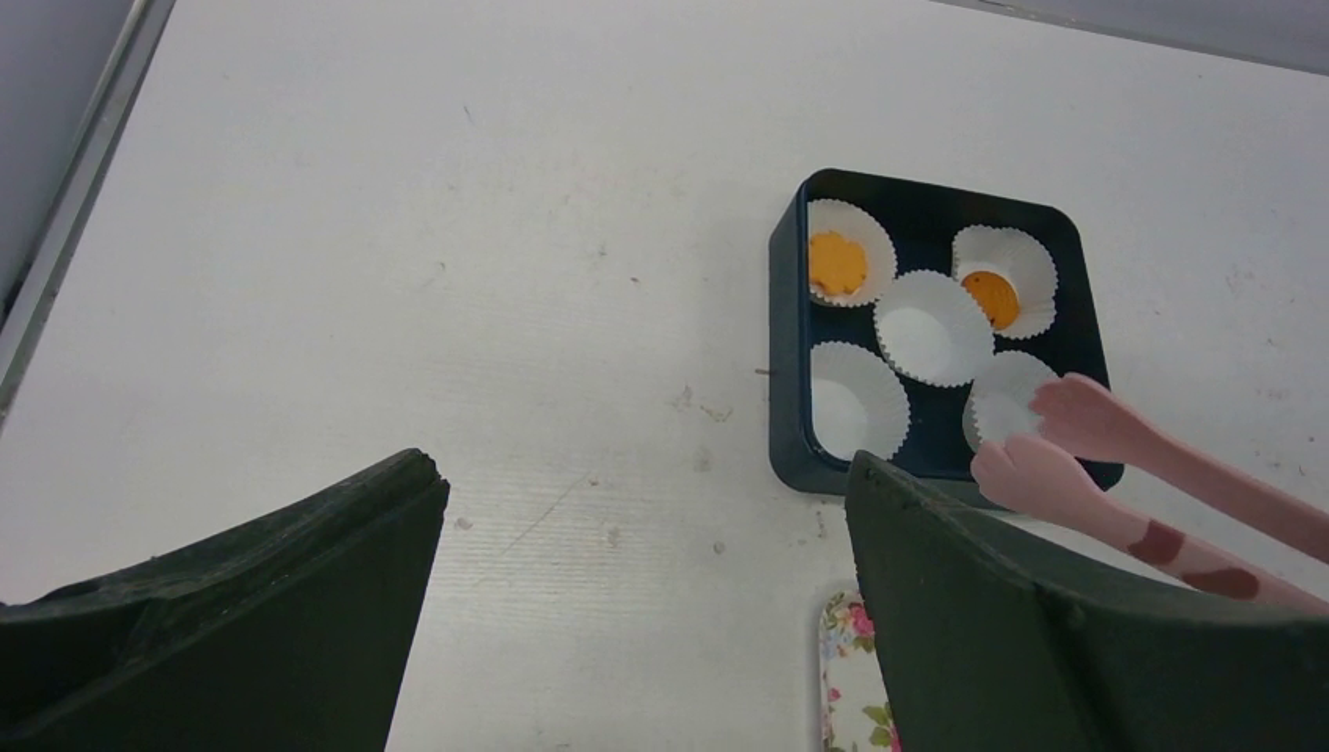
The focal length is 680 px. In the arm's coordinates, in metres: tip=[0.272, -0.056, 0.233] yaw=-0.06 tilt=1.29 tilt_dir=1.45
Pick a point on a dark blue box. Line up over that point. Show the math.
Dark blue box: at (925, 212)
Spot straight below the gripper: (574, 579)
Gap right in the image ≈ 0.212 m
Gap up in the image ≈ 0.231 m
Image right, in the arm's axes = (cos(yaw), sin(yaw)) = (cos(-0.06), sin(-0.06)) = (0.998, -0.060)
Image up, in the arm's axes = (-sin(yaw), cos(yaw)) = (0.060, 0.998)
Move = gap right * image right + gap up * image up = 0.212 * (0.998, -0.060) + 0.231 * (0.060, 0.998) = (0.225, 0.218) m
New position = tip + move = (0.272, -0.056) + (0.225, 0.218) = (0.497, 0.162) m
Distance to move = sqrt(0.225^2 + 0.218^2) = 0.313 m
Lined up already (within 0.02 m)? 0.313 >= 0.02, so no
